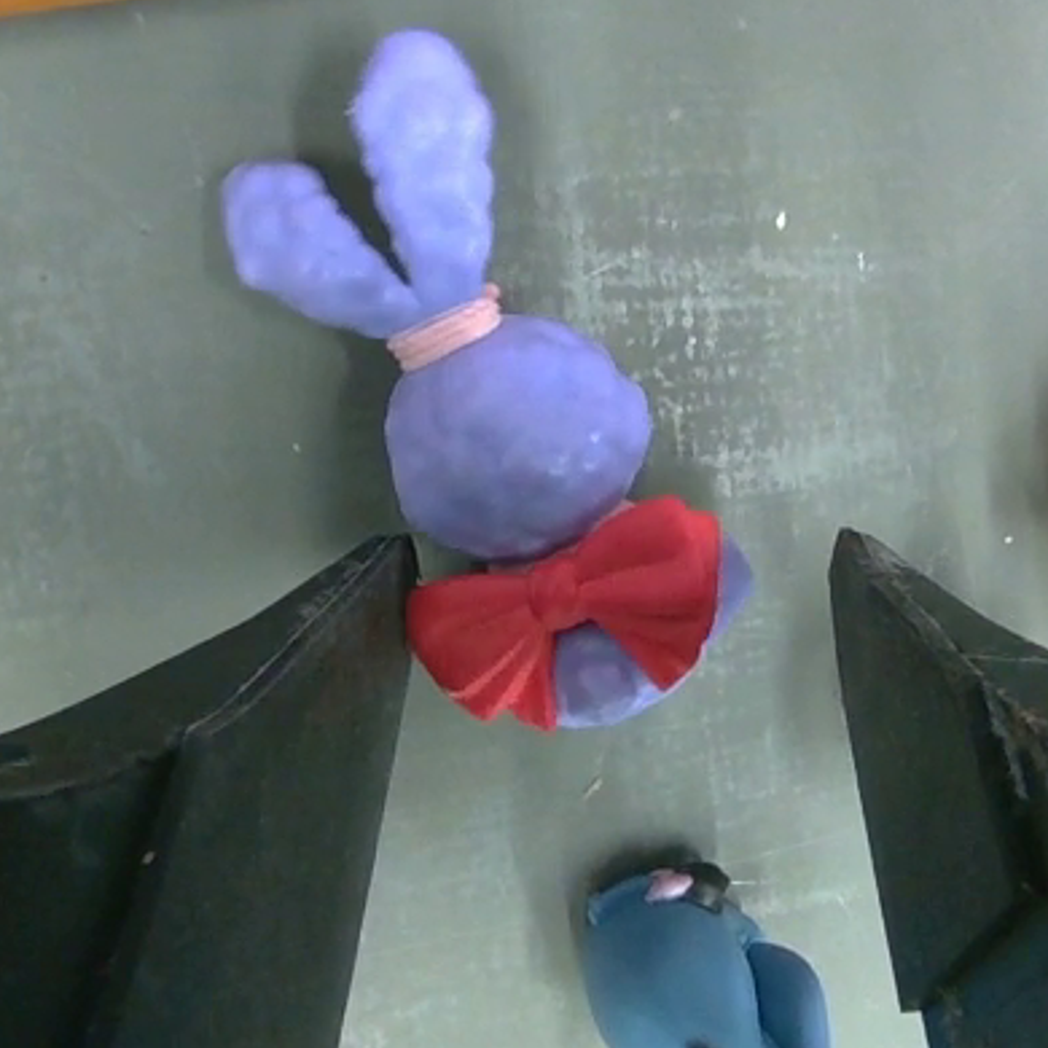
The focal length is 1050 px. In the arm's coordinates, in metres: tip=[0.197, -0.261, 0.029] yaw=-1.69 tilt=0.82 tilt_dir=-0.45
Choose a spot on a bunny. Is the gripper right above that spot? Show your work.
Bunny: at (519, 431)
Spot straight below the gripper: (619, 561)
Gap right in the picture ≈ -0.017 m
Gap up in the picture ≈ 0.021 m
Picture right, in the arm's axes = (cos(yaw), sin(yaw)) = (cos(-1.69), sin(-1.69)) = (-0.119, -0.993)
Picture up, in the arm's axes = (-sin(yaw), cos(yaw)) = (0.993, -0.119)
Move = gap right · picture right + gap up · picture up = -0.017 · (-0.119, -0.993) + 0.021 · (0.993, -0.119) = (0.023, 0.014) m
Target = tip + move = (0.197, -0.261) + (0.023, 0.014) = (0.220, -0.247) m
Length of the move = √(0.023² + 0.014²) = 0.027 m
Lined up (within 0.02 m)? 0.027 ≥ 0.02, so no
